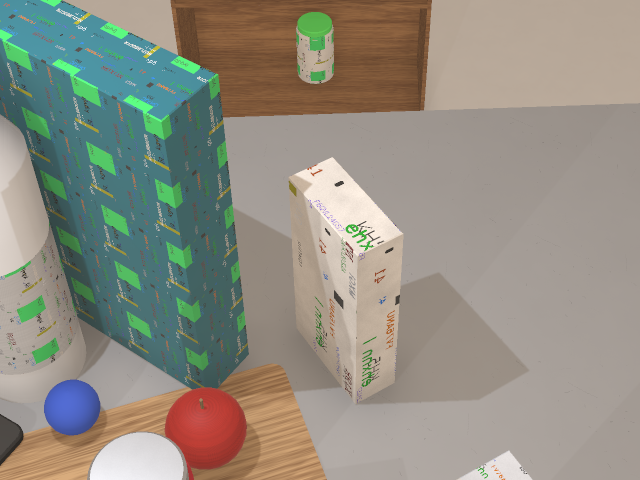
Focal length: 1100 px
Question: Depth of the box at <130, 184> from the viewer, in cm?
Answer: about 73.5cm

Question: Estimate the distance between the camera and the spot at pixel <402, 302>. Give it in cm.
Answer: about 94.9cm

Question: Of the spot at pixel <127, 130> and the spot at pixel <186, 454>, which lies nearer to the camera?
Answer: the spot at pixel <127, 130>

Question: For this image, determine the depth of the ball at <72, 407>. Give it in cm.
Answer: about 83.6cm

